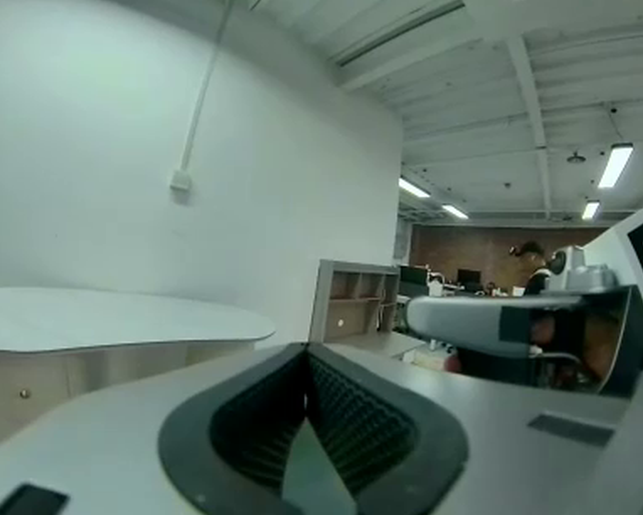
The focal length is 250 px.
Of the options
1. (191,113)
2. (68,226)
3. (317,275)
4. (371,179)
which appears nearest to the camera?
(68,226)

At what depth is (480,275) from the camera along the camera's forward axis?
466.2cm

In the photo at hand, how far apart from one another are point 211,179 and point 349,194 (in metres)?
1.039

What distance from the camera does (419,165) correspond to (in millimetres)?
3352

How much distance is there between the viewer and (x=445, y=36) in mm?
1044

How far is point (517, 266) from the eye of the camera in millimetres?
4345

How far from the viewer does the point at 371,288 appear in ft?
6.639

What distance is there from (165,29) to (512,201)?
17.628ft

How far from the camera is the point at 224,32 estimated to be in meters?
1.058

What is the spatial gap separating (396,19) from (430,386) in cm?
189.6

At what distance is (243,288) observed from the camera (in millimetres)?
1397

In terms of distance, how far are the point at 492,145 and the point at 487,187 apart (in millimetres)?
1464

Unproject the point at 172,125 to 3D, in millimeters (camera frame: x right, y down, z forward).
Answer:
(-728, -633, 1010)

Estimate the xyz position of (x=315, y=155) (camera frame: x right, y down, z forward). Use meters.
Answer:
(-0.034, -0.683, 1.611)

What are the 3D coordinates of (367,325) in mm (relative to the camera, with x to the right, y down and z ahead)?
(389, 577, 2130)

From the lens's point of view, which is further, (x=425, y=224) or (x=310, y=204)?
(x=425, y=224)

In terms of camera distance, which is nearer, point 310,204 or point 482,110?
point 310,204

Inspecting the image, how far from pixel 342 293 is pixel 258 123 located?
1.285 meters

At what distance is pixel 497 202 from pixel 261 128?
182.24 inches

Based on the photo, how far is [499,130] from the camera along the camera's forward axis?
211.6 centimetres

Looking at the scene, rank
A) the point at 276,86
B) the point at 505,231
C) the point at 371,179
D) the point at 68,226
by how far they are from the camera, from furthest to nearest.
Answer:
the point at 505,231
the point at 371,179
the point at 276,86
the point at 68,226

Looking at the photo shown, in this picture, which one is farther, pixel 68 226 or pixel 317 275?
pixel 317 275

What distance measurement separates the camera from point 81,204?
31.87 inches
